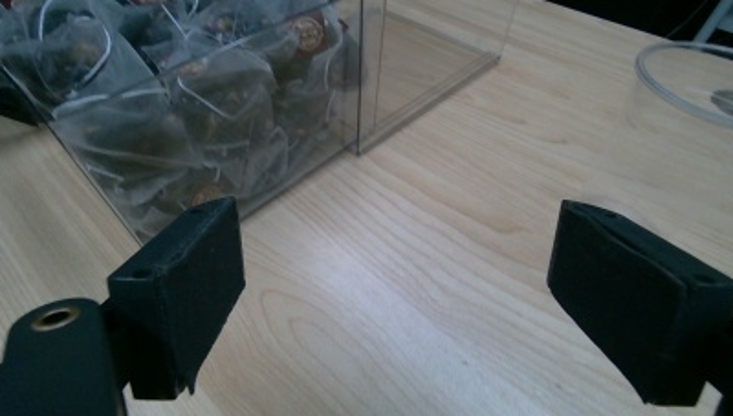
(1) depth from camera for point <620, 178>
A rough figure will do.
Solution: It's 20 centimetres away.
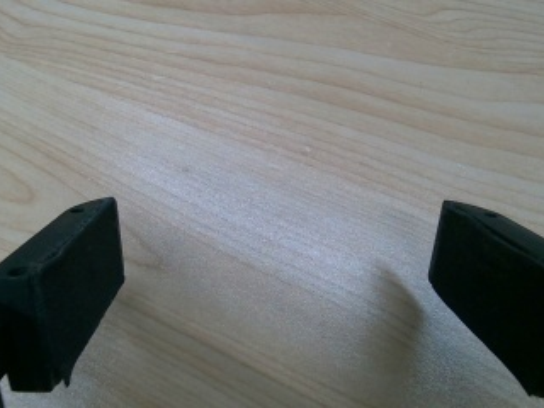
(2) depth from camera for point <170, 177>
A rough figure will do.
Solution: It's 12 centimetres away.
